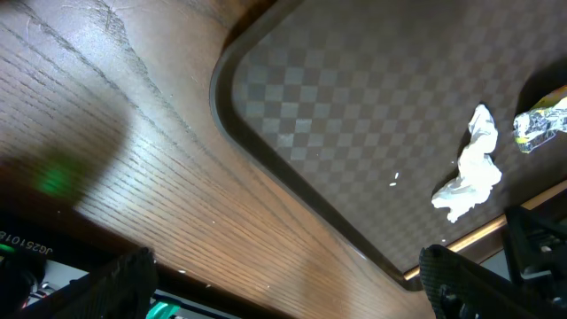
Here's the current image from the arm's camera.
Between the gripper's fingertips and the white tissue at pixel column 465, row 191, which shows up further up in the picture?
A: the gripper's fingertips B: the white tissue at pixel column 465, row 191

B

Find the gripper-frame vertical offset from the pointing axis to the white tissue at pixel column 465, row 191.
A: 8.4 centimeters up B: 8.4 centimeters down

B

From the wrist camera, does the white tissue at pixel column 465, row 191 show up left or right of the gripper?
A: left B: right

B

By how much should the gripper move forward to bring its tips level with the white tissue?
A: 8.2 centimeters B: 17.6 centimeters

B

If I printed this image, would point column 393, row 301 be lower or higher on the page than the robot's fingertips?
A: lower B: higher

A

